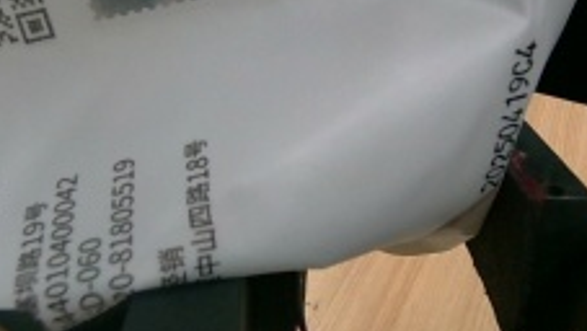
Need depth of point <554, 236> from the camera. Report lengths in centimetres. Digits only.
7.1
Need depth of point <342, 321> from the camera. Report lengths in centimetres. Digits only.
23.5
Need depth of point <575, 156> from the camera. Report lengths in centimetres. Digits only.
32.2
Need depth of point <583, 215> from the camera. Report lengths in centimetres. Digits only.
7.1
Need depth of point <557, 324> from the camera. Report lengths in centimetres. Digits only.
7.7
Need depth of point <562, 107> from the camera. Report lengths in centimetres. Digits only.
36.4
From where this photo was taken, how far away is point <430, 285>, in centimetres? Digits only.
24.9
